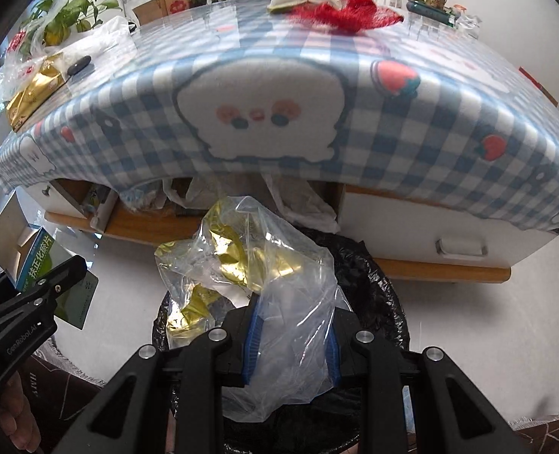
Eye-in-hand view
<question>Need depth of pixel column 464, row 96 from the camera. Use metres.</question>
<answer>0.082 metres.</answer>
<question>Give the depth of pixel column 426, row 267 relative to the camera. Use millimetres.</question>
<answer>331 millimetres.</answer>
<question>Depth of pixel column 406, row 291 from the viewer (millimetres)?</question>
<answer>473 millimetres.</answer>
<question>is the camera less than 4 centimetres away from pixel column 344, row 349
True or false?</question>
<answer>False.</answer>
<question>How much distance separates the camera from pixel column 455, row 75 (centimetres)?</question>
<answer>9.3 centimetres.</answer>
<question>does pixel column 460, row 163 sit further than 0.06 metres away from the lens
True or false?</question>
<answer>True.</answer>
